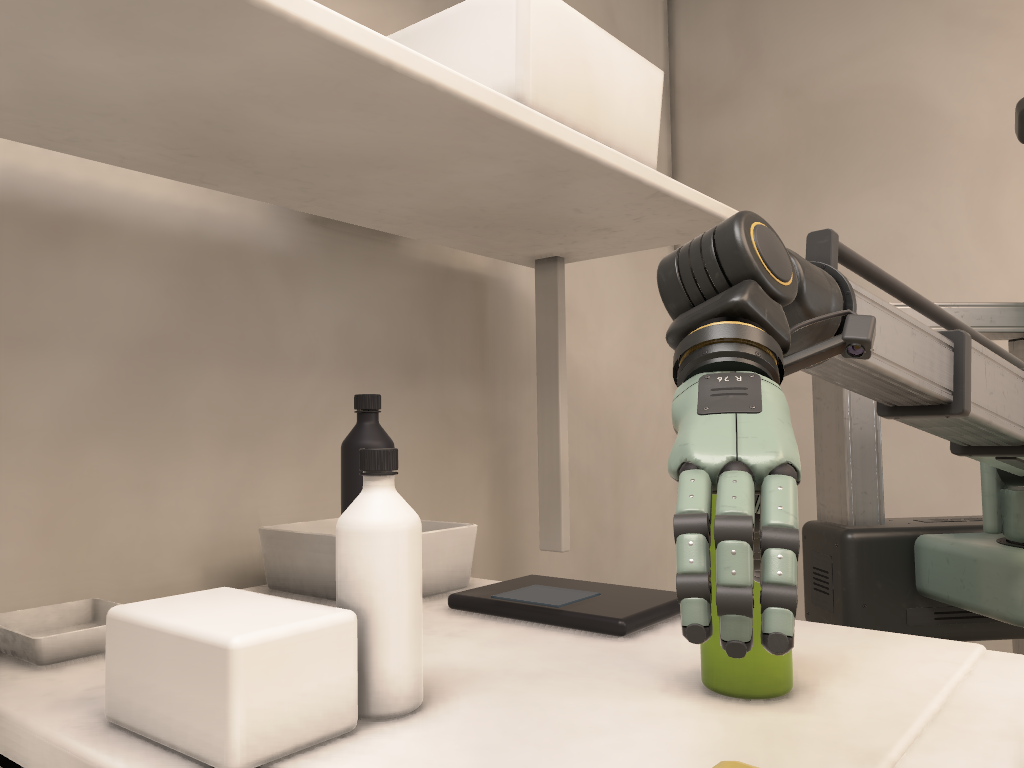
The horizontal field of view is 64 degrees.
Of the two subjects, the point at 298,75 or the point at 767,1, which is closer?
the point at 298,75

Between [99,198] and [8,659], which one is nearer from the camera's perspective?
[8,659]

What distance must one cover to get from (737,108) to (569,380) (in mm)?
1010

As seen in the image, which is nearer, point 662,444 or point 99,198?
point 99,198

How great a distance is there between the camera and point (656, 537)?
231.6 centimetres

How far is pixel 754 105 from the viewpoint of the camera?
234.4cm

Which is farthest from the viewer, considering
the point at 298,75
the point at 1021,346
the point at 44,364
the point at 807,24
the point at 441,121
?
the point at 807,24

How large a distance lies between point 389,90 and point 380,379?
2.448 feet

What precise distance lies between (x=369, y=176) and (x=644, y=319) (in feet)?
4.34

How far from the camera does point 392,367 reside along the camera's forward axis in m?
1.55

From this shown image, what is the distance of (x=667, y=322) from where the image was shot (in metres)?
2.43

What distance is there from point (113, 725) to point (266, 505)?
69.8 centimetres

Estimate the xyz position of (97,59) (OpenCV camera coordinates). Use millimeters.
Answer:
(-392, -307, 774)

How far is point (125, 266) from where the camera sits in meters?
1.16

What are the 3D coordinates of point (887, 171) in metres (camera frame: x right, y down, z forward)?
(0.970, -0.549, 2.112)

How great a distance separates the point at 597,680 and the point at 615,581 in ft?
4.73

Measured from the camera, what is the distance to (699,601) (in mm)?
356

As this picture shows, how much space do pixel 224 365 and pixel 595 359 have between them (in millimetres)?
1068

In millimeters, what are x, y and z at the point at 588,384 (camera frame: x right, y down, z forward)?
(195, 1, 2080)

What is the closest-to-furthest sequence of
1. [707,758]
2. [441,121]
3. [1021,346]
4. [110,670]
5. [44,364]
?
[707,758]
[110,670]
[441,121]
[44,364]
[1021,346]

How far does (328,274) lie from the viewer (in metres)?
1.44

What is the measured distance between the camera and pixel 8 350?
1.04 m

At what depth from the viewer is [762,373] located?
0.47 metres
